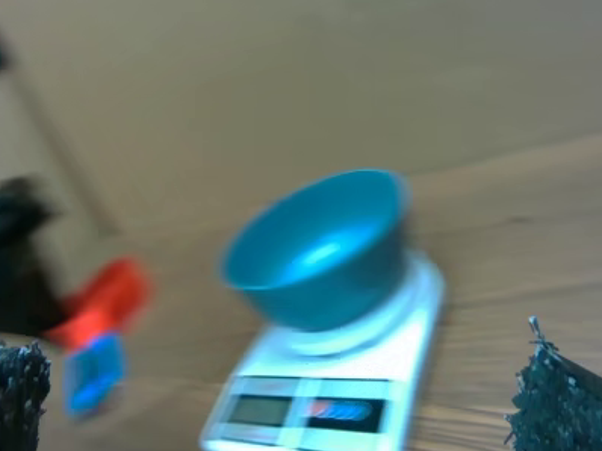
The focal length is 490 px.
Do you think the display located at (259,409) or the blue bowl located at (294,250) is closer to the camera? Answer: the display
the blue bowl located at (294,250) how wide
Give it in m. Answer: 0.131 meters
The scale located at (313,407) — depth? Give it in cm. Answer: 34.5 centimeters
